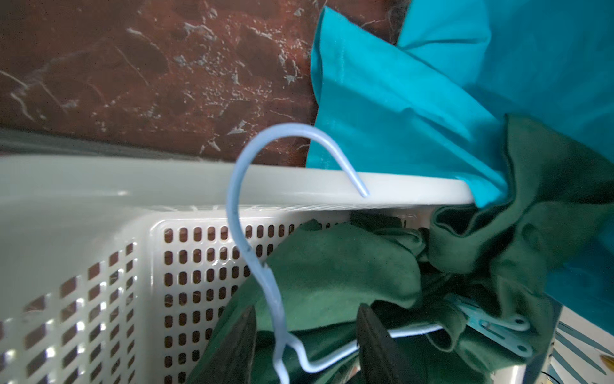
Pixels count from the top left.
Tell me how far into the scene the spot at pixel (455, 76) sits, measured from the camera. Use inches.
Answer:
It's about 7.2 inches away.
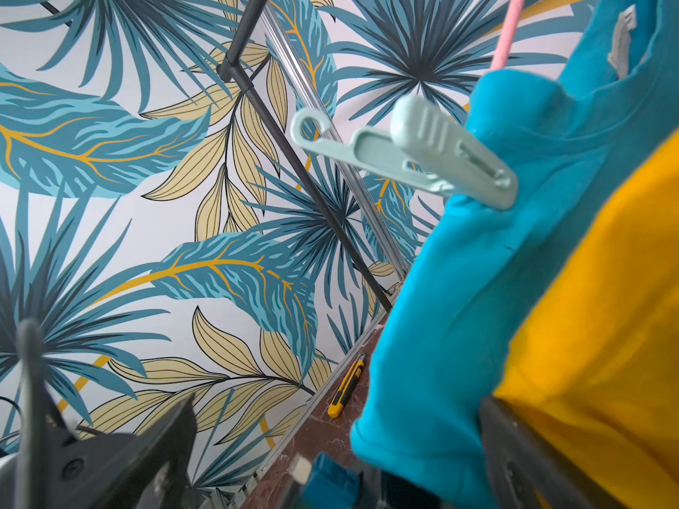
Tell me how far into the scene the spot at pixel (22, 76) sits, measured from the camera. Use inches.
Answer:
It's about 18.4 inches away.
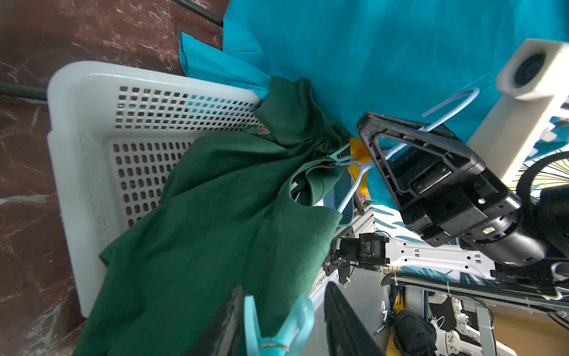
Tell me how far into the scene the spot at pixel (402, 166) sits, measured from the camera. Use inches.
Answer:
It's about 7.1 inches away.
